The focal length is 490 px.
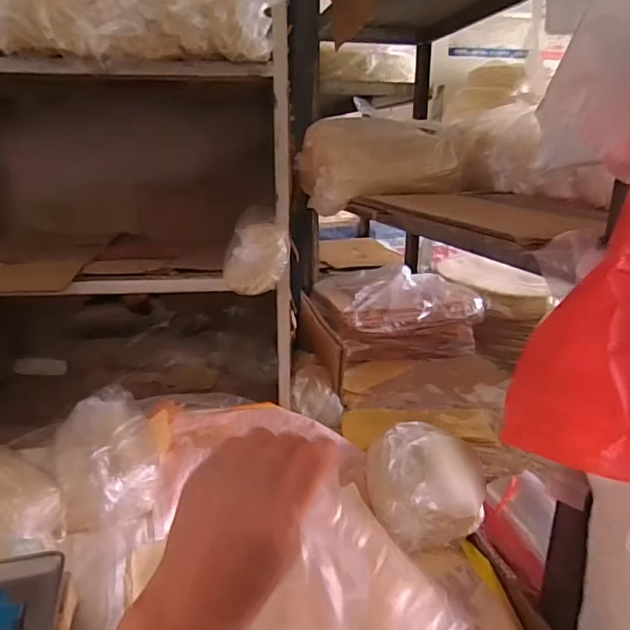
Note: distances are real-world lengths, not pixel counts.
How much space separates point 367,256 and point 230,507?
1795 mm

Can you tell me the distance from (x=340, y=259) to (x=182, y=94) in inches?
37.79

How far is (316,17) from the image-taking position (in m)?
1.270

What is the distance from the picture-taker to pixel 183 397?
0.971 metres

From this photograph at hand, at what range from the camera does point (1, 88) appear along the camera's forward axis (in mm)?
1077

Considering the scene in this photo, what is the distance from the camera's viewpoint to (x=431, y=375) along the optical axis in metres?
1.262

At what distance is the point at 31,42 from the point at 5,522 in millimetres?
678

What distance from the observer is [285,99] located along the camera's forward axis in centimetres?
82.8

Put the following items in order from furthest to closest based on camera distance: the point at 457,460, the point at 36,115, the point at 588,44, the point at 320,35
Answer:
the point at 320,35 > the point at 36,115 > the point at 457,460 > the point at 588,44

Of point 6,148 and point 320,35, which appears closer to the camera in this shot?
point 6,148

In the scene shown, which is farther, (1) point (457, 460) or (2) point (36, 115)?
(2) point (36, 115)

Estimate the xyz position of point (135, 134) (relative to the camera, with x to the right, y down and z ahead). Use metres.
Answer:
(-0.451, -0.453, 1.231)

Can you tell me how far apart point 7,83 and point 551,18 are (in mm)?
1130

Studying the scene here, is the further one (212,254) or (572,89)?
(212,254)

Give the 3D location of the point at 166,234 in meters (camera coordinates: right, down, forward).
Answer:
(-0.405, -0.219, 1.340)

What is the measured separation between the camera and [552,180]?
0.848 metres

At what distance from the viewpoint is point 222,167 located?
49.88 inches

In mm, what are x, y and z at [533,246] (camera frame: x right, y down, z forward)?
(203, -64, 456)

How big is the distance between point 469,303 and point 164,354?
0.854 meters

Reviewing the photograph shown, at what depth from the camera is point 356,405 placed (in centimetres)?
108.1

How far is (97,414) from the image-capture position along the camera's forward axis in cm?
85.1

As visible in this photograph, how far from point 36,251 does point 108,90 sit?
1.415ft

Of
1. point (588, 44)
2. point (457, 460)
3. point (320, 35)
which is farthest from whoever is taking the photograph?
point (320, 35)
